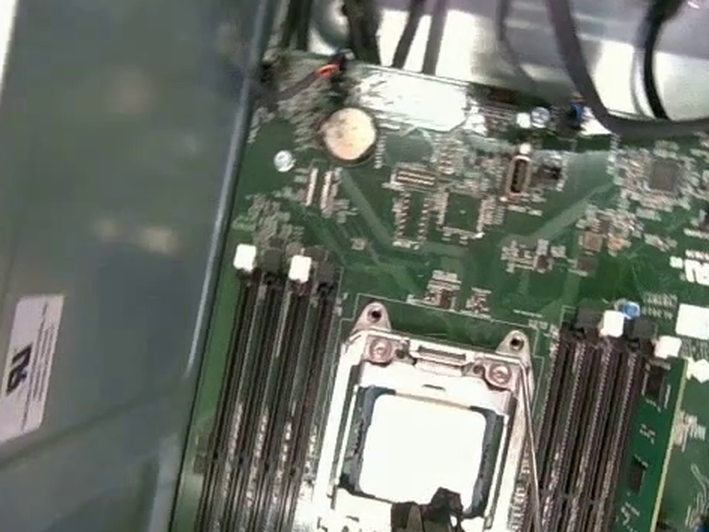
- I'd like to know how much farther the socket at (433, 353) is than the spot at pixel (57, 338) from where the camera is. Report lengths in cm.
- 8.9 cm.
- does the camera sit more than 19 cm from the spot at pixel (685, 23)
(Y/N)
- Y.
- Guess how far the spot at pixel (688, 344) is from the lens. Report lengths in cm.
- 22.5 cm.
